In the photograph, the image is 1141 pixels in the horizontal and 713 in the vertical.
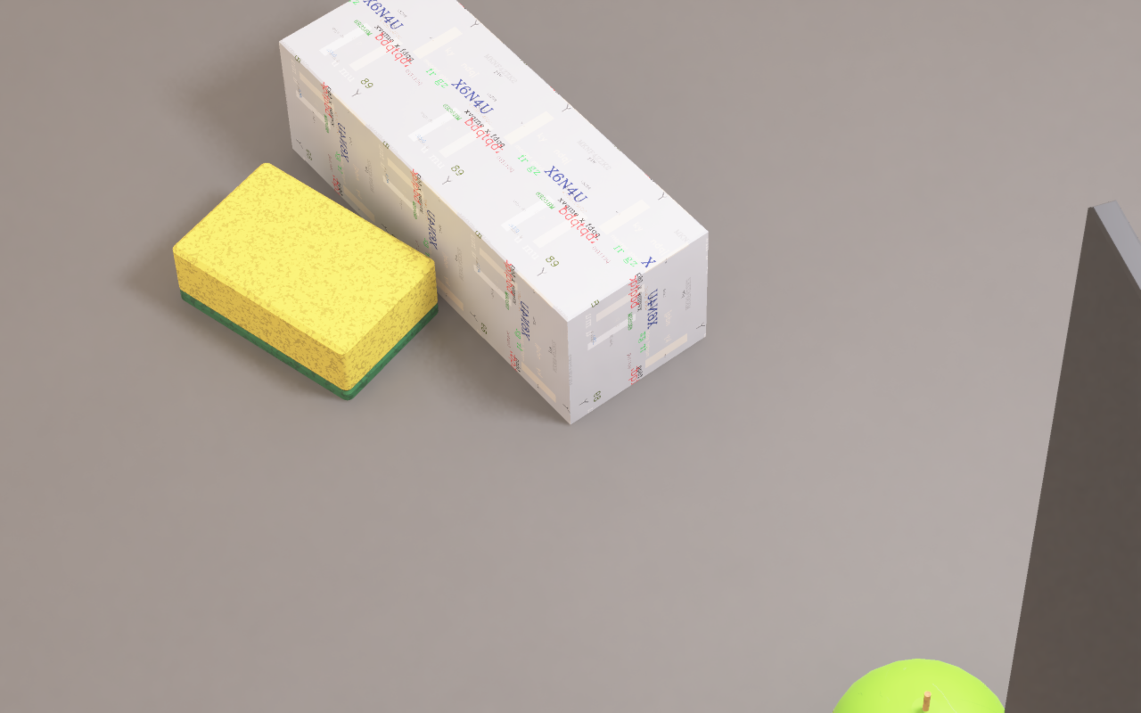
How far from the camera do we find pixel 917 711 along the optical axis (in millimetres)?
1181

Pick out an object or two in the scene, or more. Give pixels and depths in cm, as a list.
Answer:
- box (499, 194): 132.9 cm

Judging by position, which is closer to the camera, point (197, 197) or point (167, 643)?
point (167, 643)

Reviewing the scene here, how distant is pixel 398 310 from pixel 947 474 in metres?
0.23

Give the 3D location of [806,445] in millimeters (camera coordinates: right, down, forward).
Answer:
(97, 36, 1336)

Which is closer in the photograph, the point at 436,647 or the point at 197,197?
the point at 436,647

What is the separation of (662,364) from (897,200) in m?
0.14

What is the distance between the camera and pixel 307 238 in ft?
4.47

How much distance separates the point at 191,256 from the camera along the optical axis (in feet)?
4.46

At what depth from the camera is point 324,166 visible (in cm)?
141.9

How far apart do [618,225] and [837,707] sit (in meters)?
0.23

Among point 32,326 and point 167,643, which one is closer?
point 167,643

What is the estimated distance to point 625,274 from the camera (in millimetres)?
1303

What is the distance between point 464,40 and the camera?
1.38 metres

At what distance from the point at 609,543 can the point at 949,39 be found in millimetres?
315

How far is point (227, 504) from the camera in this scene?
1323 mm

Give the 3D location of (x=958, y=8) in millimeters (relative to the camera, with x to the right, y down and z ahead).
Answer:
(177, -159, 1485)

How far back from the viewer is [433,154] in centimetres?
134.3
